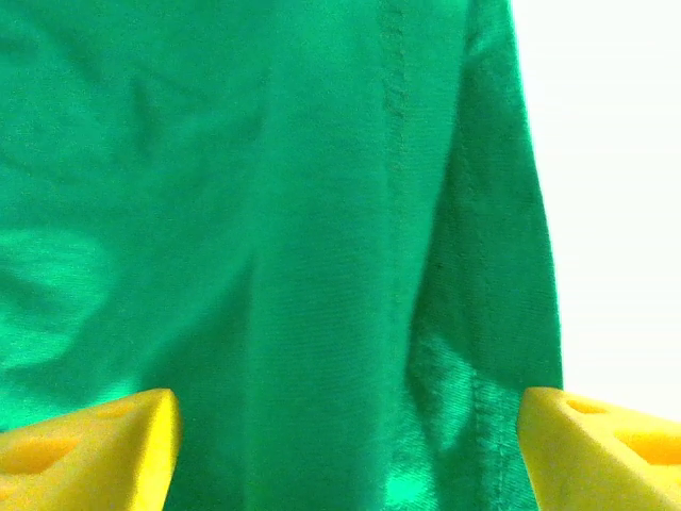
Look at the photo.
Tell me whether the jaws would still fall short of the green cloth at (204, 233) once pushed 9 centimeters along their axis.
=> no
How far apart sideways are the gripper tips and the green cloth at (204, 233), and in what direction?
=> left by 1.6 inches
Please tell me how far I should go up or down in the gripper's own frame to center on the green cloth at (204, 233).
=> up by 1.0 inches
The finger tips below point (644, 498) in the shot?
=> no
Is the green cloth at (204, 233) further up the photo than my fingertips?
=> yes
